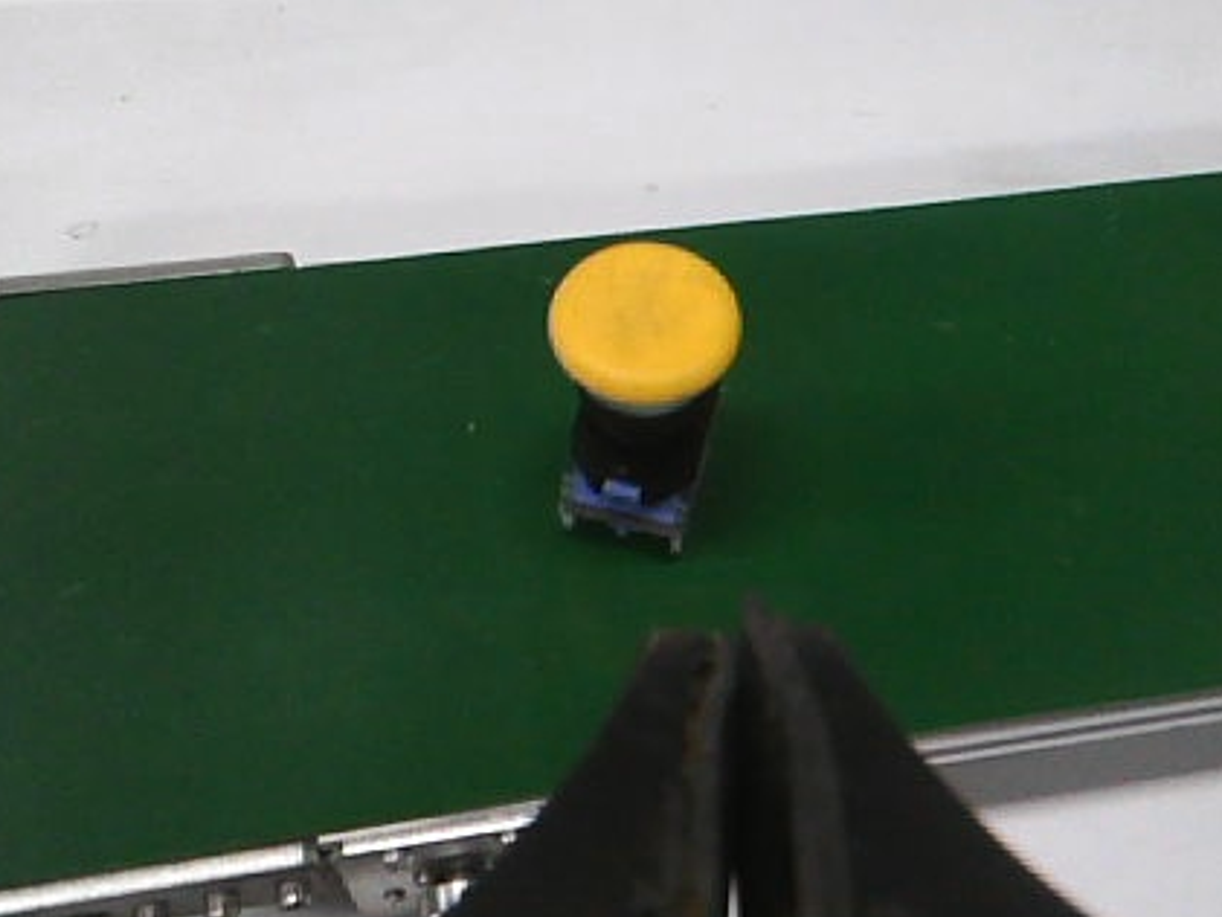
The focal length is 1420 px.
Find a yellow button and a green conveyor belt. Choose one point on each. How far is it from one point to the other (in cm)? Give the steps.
Yellow button: pixel (642, 317), depth: about 27.7 cm
Green conveyor belt: pixel (1107, 445), depth: about 35.9 cm
Offset in the image plane: about 11.5 cm
Depth offset = 35.9 - 27.7 = 8.2 cm
Straight-line distance = sqrt(offset in the image plane^2 + depth offset^2) = sqrt(11.5^2 + 8.2^2) = 14.1 cm
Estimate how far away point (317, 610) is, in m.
0.322
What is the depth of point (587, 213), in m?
0.469
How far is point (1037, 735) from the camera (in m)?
0.325
